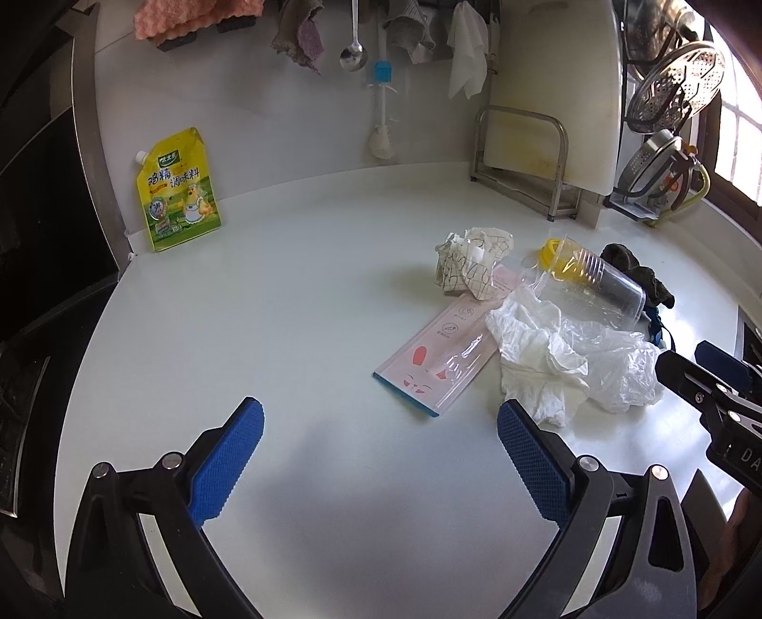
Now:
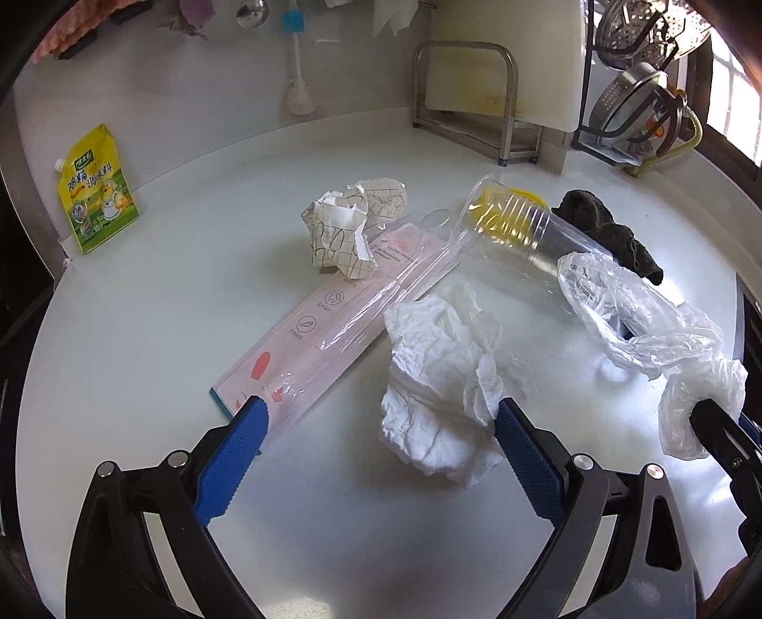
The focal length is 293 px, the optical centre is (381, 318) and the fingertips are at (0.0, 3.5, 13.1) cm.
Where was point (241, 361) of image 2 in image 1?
[398, 353]
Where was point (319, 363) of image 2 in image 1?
[474, 353]
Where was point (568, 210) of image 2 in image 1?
[607, 259]
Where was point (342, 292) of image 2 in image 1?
[471, 308]
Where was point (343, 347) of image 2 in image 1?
[488, 344]
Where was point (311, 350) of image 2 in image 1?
[459, 345]
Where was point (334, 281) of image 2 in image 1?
[461, 300]
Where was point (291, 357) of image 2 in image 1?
[445, 349]
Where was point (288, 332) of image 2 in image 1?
[436, 333]
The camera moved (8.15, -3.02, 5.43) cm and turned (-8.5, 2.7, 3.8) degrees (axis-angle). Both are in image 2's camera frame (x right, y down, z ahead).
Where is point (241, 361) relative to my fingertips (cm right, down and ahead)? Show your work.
Match in image 1: (398, 353)
Lens distortion: too large to triangulate
Depth: about 14.9 cm
Right of the camera: about -7.8 cm
Down from the camera: about 2.4 cm
Offset = (right, down, depth) - fingertips = (-7.8, 2.4, 14.9) - (0.0, 3.5, 13.1) = (-7.8, -1.1, 1.8) cm
Between the fingers? no
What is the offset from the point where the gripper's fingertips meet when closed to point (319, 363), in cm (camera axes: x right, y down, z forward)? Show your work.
Match in image 1: (474, 353)
Lens distortion: small
Corrected for the turn = (474, 353) rotated by (8.5, -2.7, -3.8) degrees = (459, 304)
Shift in x = 459 - 319 = 140 px
Pixels from centre = 459 - 381 = 78 px
Depth = (focal length * move right - pixels from centre * move ahead) / shift = (293 * 8.15 - 78 * 5.43) / 140 = (2387.95 - 423.54) / 140 = 1964.41 / 140 = 14.0 cm
Right of the camera = (x - centre x) * depth / focal length = (319 - 381) * 14.0 / 293 = -3.0 cm
Down from the camera = (y - centre y) * depth / focal length = (363 - 318) * 14.0 / 293 = 2.2 cm
Offset = (right, down, depth) - fingertips = (-3.0, 2.2, 14.0) - (0.0, 3.5, 13.1) = (-3.0, -1.3, 0.9) cm
Between the fingers? maybe
